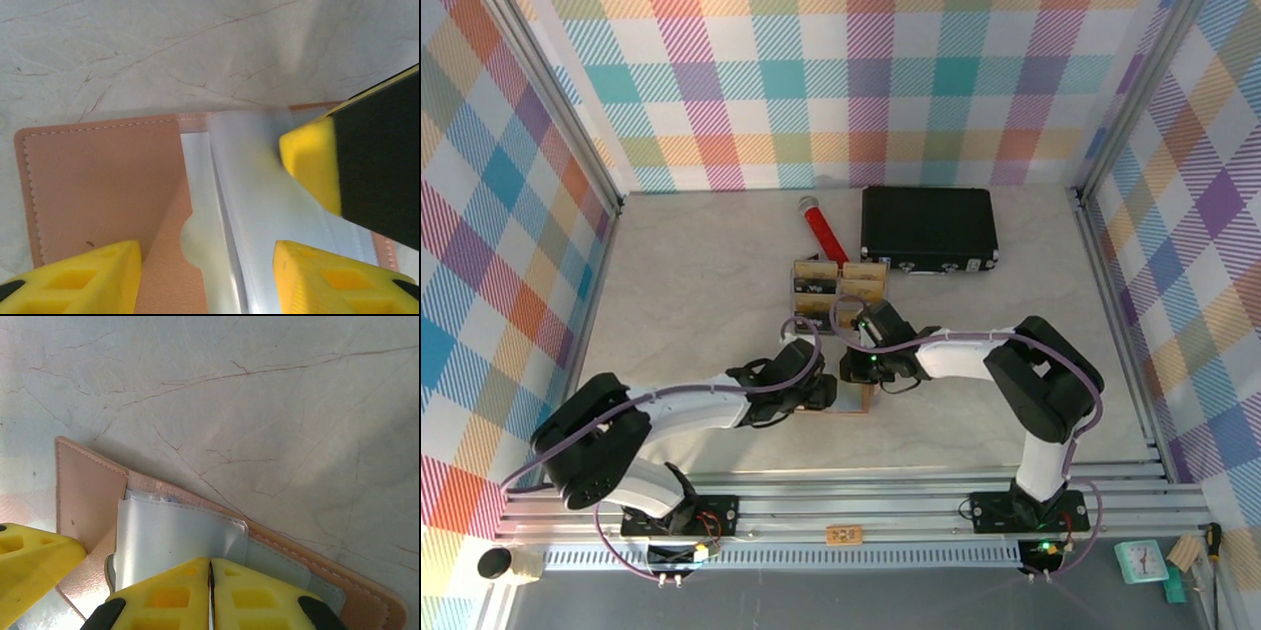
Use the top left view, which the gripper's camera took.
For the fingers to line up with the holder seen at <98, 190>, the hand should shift 4.2 cm left.
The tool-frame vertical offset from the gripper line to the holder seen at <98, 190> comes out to 1.7 cm up.
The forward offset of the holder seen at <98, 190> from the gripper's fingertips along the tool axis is 1.6 cm.
